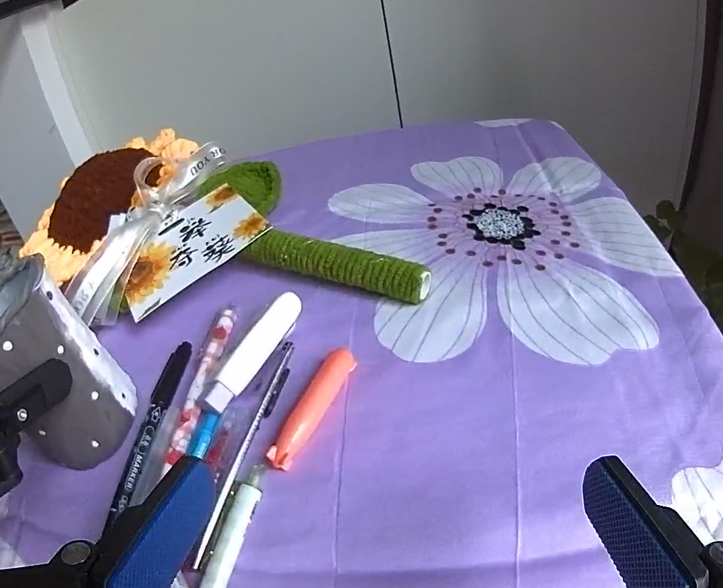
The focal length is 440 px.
the black marker near (x=153, y=414) further than 290 mm from cam
1) No
2) Yes
1) No

Estimate the real-world distance between pixel (x=259, y=164) and the desk near (x=475, y=385).
1) 130 mm
2) 192 mm
3) 283 mm
3) 283 mm

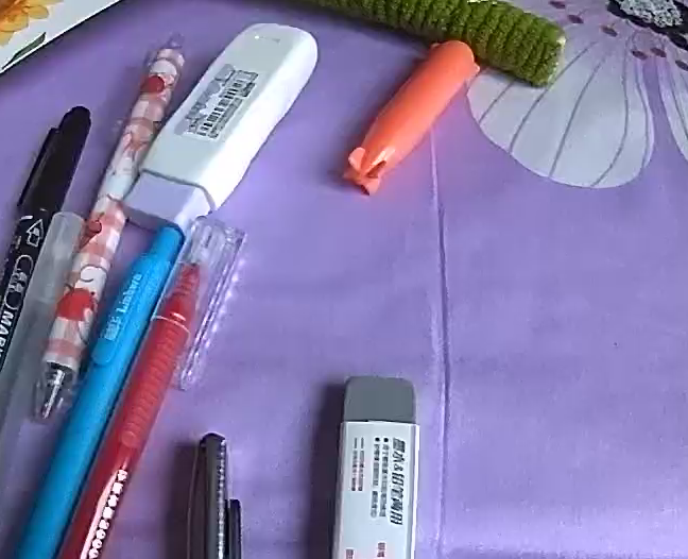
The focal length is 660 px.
the purple floral tablecloth near (x=598, y=322) further than 200 mm from cam
1) Yes
2) No
2) No

Estimate the real-world distance between pixel (x=384, y=71) and pixel (x=138, y=468).
1) 66 mm
2) 30 mm
3) 316 mm
4) 144 mm
4) 144 mm

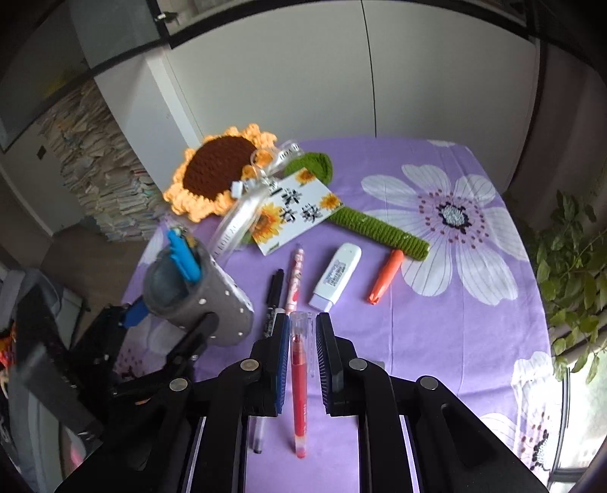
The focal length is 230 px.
pixel (x=358, y=244) further than 400 mm from cam
1) No
2) Yes
1) No

Estimate the real-world distance between the crochet sunflower near (x=216, y=170) and the green stem near (x=376, y=227).
1) 121 mm
2) 233 mm
3) 448 mm
4) 63 mm
2) 233 mm

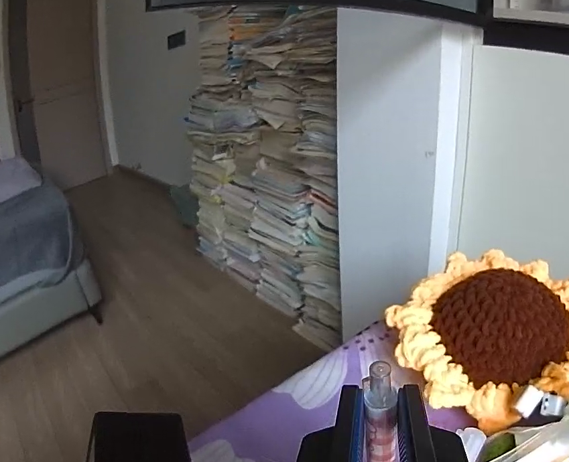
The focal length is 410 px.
pixel (x=66, y=332) further than 600 mm from cam
1) Yes
2) No
1) Yes

Estimate the real-world distance between pixel (x=214, y=361) and pixel (x=66, y=332).
1) 646 mm
2) 321 mm
1) 646 mm

